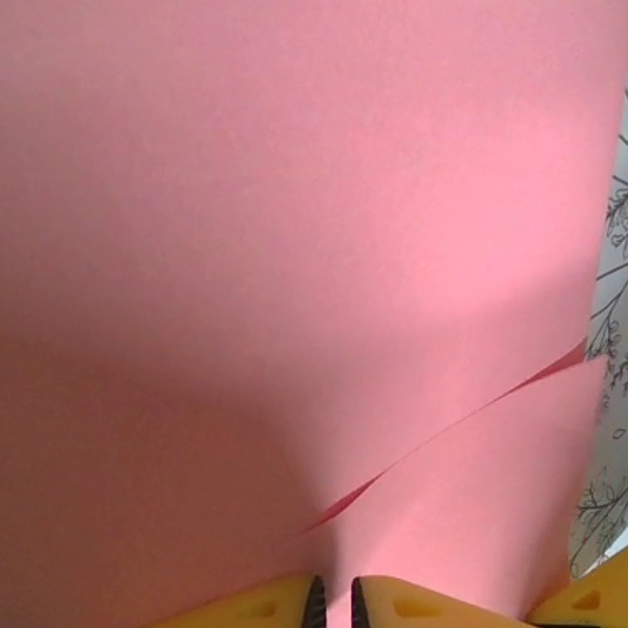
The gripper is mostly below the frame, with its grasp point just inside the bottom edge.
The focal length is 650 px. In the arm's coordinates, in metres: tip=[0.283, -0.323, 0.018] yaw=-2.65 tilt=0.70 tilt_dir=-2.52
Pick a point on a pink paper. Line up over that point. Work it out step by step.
Pink paper: pixel (164, 249)
Going straight down, the gripper lands at: (324, 593)
Gap right in the picture ~ -0.020 m
Gap up in the picture ~ 0.054 m
Picture right, in the arm's axes = (cos(yaw), sin(yaw)) = (cos(-2.65), sin(-2.65)) = (-0.882, -0.472)
Picture up, in the arm's axes = (-sin(yaw), cos(yaw)) = (0.472, -0.882)
Move = gap right * picture right + gap up * picture up = -0.020 * (-0.882, -0.472) + 0.054 * (0.472, -0.882) = (0.043, -0.038) m
New position = tip + move = (0.283, -0.323) + (0.043, -0.038) = (0.326, -0.361) m
Length of the move = sqrt(0.043**2 + (-0.038)**2) = 0.057 m
Lined up already (within 0.02 m)? 0.057 >= 0.02, so no
